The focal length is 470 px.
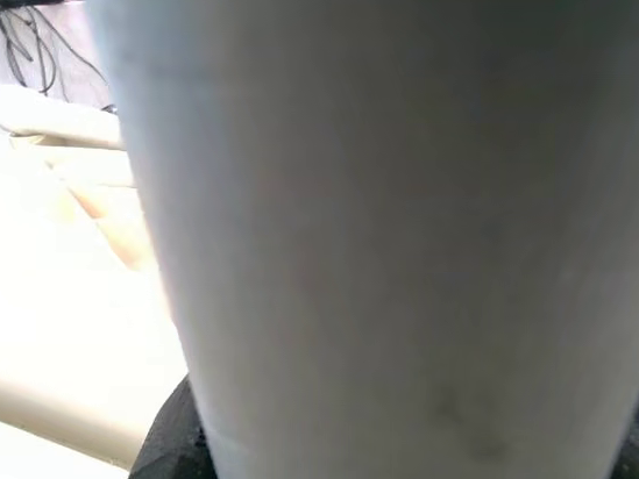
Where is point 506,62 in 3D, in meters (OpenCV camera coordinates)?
(0.015, -0.014, 0.038)

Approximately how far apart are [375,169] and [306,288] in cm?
1.4

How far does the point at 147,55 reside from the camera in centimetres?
4.6

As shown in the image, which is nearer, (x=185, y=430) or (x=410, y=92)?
(x=410, y=92)

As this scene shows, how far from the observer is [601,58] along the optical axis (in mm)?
39

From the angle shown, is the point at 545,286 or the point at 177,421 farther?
the point at 177,421

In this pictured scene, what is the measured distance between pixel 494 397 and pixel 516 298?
12mm

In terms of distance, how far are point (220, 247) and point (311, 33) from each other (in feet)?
0.075

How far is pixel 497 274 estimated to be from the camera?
44 millimetres

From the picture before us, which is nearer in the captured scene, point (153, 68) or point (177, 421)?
point (153, 68)

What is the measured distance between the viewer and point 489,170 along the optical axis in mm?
41

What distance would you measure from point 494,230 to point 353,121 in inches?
0.64

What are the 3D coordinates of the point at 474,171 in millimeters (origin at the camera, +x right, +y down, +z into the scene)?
(14, -6, 41)

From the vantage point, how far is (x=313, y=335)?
0.049 meters

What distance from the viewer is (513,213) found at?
0.139 feet

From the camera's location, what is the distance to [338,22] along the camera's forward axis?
39mm

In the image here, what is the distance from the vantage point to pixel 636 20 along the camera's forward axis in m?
0.038

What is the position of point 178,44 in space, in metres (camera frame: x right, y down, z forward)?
(-0.013, -0.018, 0.044)

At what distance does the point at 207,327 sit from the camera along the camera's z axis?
0.184ft
